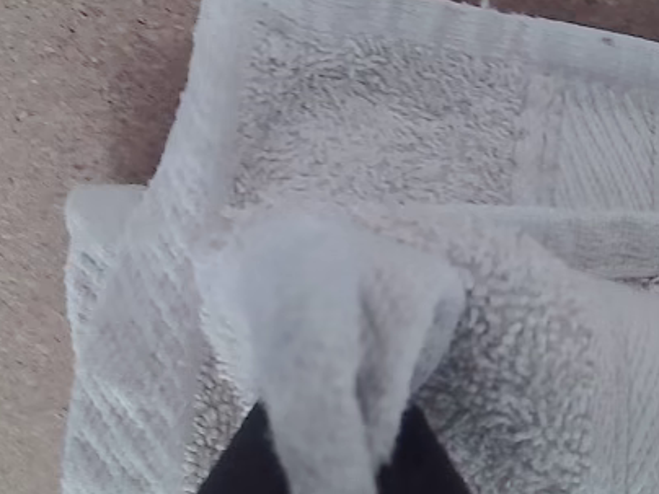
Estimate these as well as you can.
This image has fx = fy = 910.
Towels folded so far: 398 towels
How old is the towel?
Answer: I can't tell the towel's age from the photo.
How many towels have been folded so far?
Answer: 398 towels
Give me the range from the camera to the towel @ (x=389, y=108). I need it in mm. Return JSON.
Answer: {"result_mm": 136}
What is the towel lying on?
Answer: A brown, speckled surface.
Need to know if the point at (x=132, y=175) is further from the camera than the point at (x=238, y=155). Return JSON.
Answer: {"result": true}
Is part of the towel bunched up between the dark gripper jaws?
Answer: Yes, a bunched part of the towel is between the jaws.
